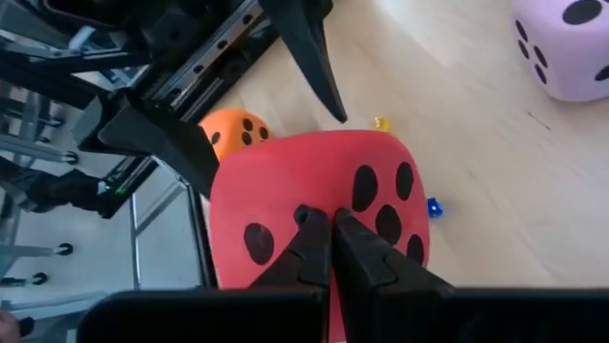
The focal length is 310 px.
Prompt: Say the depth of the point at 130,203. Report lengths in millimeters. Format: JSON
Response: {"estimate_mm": 2479}

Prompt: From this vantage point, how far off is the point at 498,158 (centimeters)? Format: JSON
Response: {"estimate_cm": 25.6}

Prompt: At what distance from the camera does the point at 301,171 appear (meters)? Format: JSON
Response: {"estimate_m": 0.112}

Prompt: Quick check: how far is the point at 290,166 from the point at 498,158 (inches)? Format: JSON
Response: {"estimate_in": 8.6}

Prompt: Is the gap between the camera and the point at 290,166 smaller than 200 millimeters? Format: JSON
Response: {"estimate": true}

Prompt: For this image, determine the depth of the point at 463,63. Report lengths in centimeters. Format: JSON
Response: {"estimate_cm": 29.5}

